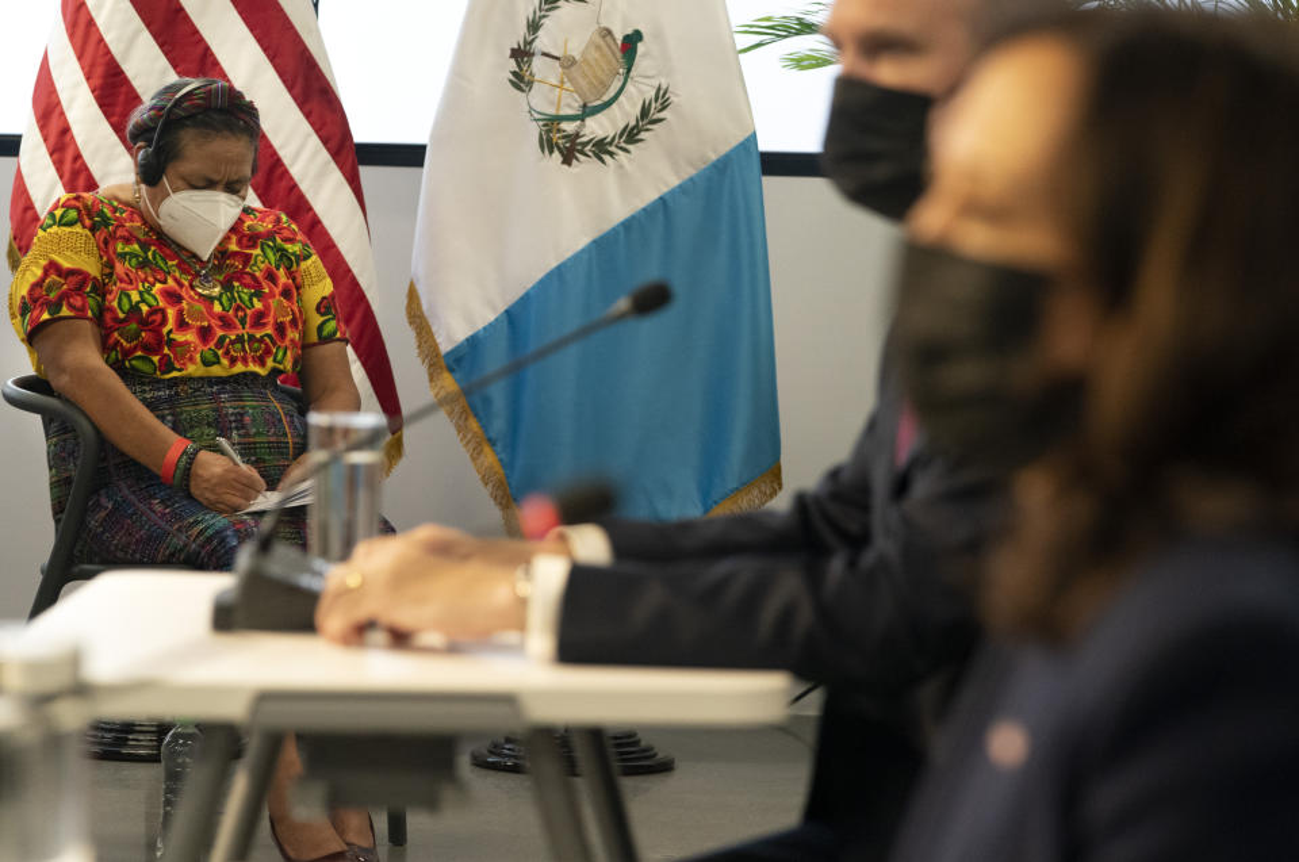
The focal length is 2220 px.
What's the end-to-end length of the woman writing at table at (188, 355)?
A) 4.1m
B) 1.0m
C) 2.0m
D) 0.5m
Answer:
B
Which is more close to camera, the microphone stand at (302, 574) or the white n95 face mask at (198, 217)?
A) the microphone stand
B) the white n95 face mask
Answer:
A
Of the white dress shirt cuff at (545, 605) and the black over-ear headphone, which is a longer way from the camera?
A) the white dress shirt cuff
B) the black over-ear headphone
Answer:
B
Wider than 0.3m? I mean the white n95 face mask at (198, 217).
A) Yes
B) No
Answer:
B
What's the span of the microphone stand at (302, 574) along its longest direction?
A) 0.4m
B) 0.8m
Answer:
A
